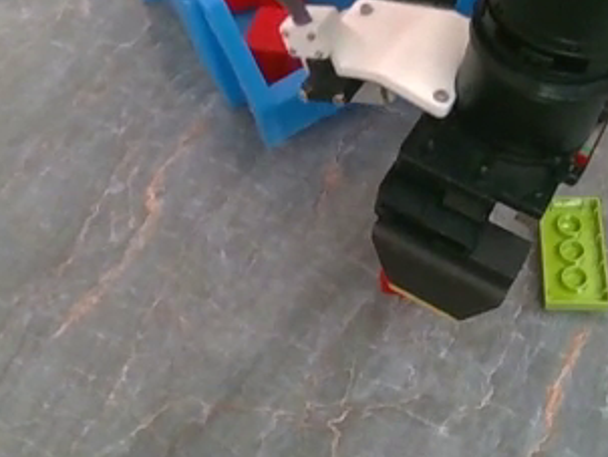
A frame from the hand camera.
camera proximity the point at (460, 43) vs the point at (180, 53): The point at (460, 43).
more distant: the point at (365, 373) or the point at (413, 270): The point at (365, 373).
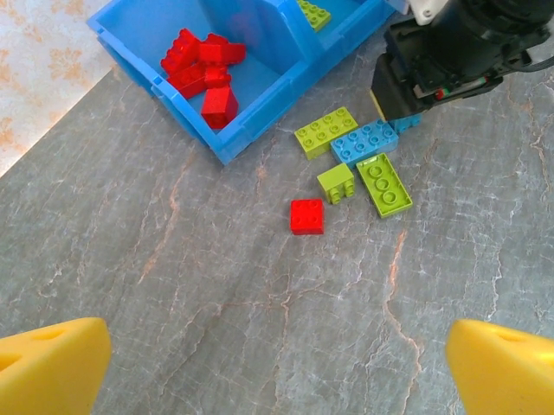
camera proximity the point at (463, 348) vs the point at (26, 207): The point at (463, 348).
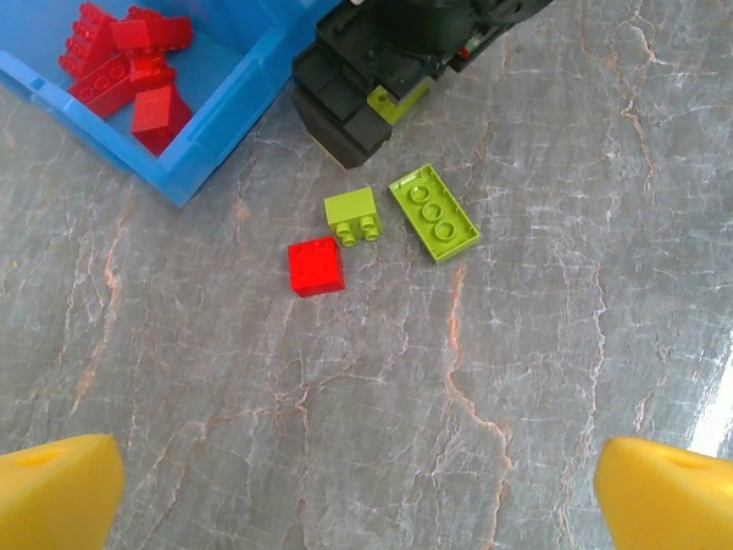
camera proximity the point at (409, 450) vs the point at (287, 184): The point at (409, 450).
